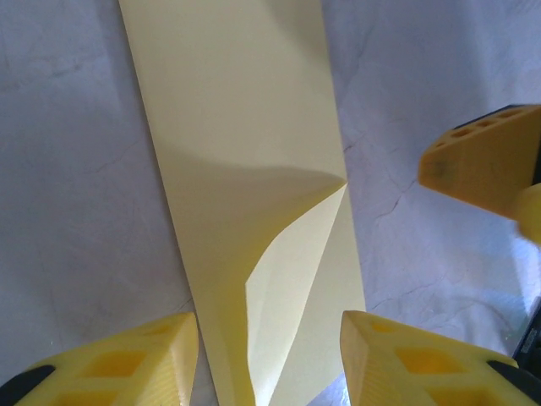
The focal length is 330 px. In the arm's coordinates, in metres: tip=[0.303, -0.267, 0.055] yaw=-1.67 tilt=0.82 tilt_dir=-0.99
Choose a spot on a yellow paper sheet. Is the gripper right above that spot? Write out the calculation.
Yellow paper sheet: pixel (233, 74)
Where the gripper would land: (204, 302)
Error right in the picture ~ 0.011 m
Error up in the picture ~ 0.085 m
Picture right, in the arm's axes = (cos(yaw), sin(yaw)) = (cos(-1.67), sin(-1.67)) = (-0.099, -0.995)
Picture up, in the arm's axes = (-sin(yaw), cos(yaw)) = (0.995, -0.099)
Move = error right * picture right + error up * picture up = 0.011 * (-0.099, -0.995) + 0.085 * (0.995, -0.099) = (0.083, -0.019) m
Goal = tip + move = (0.303, -0.267) + (0.083, -0.019) = (0.386, -0.286) m
Length of the move = sqrt(0.083**2 + (-0.019)**2) = 0.085 m
Lined up (within 0.02 m)? 0.085 >= 0.02, so no
